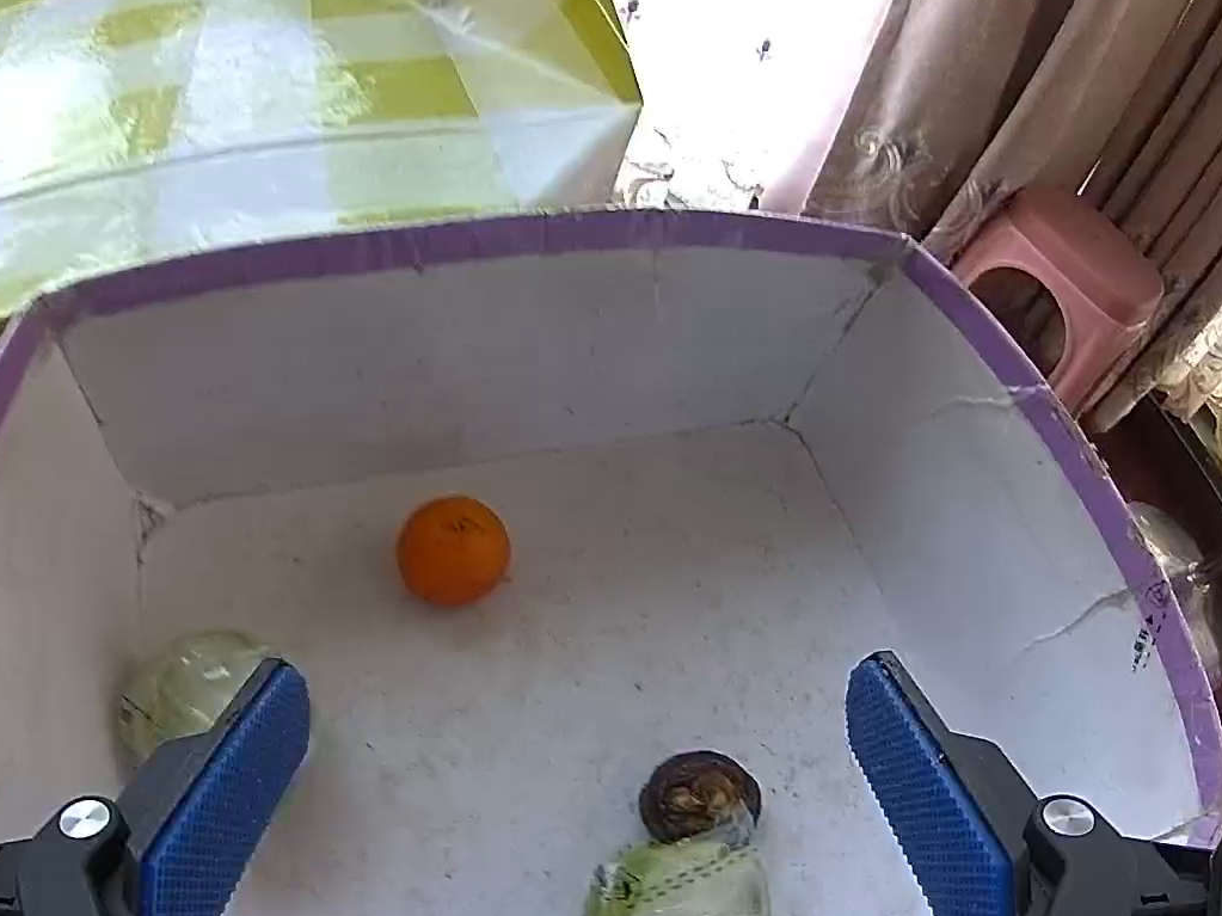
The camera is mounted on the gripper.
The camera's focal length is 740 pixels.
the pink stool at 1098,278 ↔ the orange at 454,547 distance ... 100 cm
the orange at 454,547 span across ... 4 cm
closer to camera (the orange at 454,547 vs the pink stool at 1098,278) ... the orange
